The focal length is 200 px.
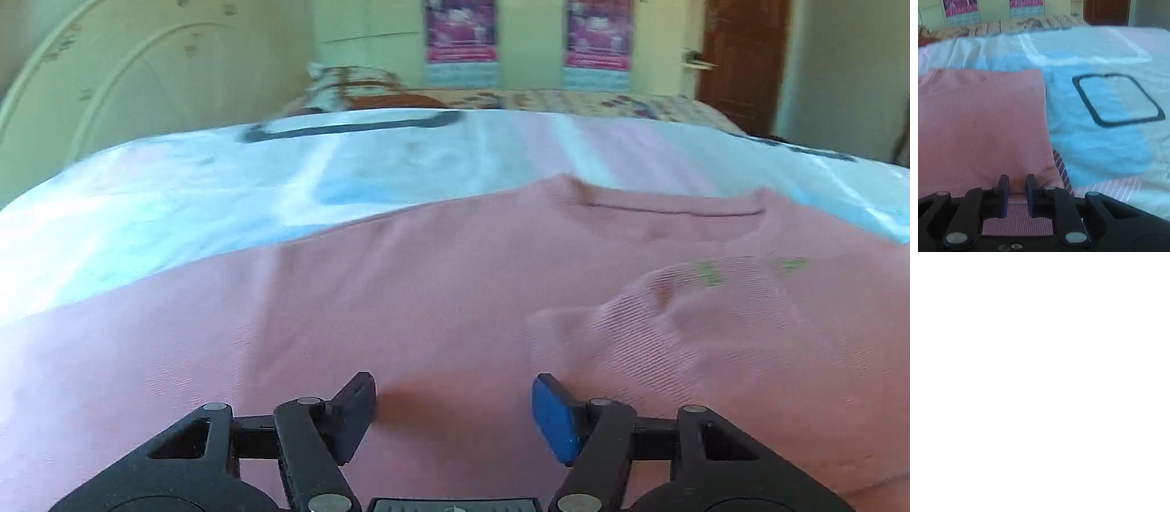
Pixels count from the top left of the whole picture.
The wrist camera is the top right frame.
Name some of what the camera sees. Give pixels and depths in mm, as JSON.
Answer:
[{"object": "bed sheet", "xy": [1131, 138], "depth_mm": 206}, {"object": "chest", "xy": [946, 138], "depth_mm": 200}]

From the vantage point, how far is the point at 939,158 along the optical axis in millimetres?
180

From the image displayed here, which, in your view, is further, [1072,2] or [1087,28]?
[1072,2]

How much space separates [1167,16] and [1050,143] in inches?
118.02

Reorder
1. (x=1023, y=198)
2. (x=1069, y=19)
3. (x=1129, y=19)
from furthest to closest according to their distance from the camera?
1. (x=1129, y=19)
2. (x=1069, y=19)
3. (x=1023, y=198)

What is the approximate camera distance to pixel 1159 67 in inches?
12.91

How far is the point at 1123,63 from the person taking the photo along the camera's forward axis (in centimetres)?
33.0

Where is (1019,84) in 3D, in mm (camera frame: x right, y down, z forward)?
(-33, -56, 268)

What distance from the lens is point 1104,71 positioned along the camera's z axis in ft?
1.004

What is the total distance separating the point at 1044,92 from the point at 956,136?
0.118 metres

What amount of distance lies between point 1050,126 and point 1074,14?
9.214ft

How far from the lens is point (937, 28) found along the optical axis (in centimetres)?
197.3

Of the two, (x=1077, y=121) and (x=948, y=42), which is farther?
(x=948, y=42)

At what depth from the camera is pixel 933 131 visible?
0.207 meters

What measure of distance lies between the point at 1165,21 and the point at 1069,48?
2789mm

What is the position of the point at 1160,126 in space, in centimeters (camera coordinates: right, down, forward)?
(14.4, 0.0, 21.9)

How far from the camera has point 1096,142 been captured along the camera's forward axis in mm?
203

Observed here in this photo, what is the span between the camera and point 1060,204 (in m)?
0.082
